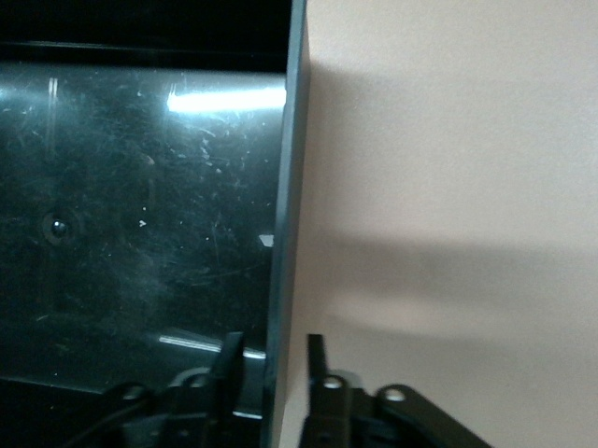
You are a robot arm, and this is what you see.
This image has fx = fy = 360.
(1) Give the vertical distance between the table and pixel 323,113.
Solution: 0.0 in.
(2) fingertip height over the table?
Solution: 2.2 in.
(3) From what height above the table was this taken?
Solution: 8.3 in.
